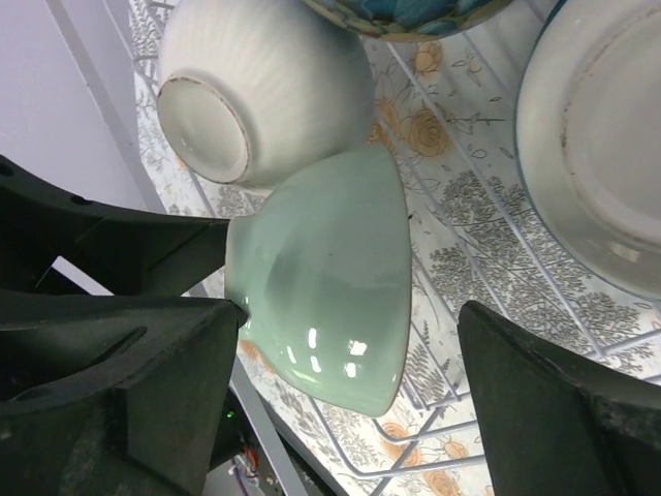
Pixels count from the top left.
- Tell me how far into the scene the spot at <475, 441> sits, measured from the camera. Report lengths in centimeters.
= 28.3
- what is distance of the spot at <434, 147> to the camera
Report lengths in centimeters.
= 24.9
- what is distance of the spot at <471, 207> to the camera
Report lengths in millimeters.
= 241
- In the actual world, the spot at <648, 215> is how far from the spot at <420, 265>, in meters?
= 0.177
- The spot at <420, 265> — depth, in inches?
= 11.0
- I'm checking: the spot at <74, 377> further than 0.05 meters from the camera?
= yep
